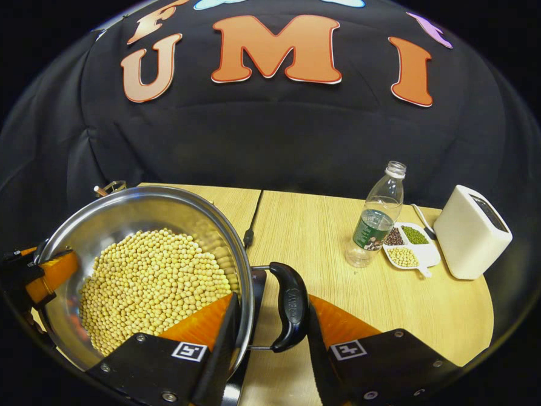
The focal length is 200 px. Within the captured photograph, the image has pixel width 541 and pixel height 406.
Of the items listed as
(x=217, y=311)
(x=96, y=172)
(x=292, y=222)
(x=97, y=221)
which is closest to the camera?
(x=217, y=311)

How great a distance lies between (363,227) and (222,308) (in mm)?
276

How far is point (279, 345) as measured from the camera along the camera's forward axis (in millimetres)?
93

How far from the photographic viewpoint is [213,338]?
0.246 ft

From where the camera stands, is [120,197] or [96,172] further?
[96,172]

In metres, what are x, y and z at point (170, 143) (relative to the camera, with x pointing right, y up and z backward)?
(-0.379, 0.275, -0.679)

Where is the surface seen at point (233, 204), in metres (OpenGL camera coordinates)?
(-0.108, -0.004, -0.588)

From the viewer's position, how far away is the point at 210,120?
0.624m

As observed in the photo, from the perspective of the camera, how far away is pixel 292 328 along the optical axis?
101 mm

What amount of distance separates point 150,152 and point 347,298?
863 millimetres

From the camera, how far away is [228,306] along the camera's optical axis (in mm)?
112

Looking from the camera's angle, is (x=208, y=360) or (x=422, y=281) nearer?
(x=208, y=360)

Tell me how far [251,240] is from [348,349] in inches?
15.00

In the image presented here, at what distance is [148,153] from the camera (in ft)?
2.289

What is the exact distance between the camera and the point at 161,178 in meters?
0.781

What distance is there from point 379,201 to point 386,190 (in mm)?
22

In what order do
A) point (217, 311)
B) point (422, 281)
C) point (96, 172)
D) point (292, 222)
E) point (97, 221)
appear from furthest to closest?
point (96, 172) → point (292, 222) → point (422, 281) → point (97, 221) → point (217, 311)

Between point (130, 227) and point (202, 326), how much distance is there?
207 millimetres

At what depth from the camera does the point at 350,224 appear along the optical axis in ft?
1.604

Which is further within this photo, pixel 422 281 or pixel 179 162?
pixel 179 162

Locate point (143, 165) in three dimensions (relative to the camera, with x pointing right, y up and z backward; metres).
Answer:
(-0.546, 0.205, -0.733)

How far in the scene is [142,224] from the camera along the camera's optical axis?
0.224m

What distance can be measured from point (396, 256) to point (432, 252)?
11.8cm
